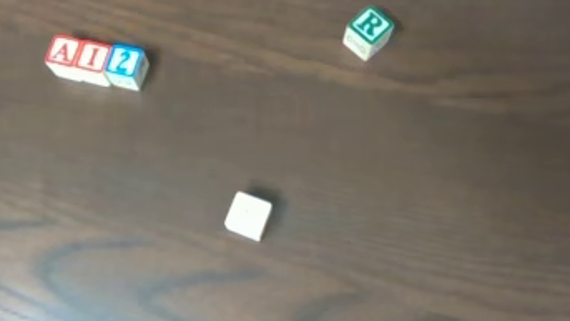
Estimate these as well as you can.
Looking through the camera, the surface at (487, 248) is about 47.5 centimetres away.
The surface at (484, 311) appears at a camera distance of 46.0 centimetres.
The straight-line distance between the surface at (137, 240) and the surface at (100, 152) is 9.2 centimetres.
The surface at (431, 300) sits 46.1 centimetres from the camera.
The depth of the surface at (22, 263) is 45.6 centimetres.
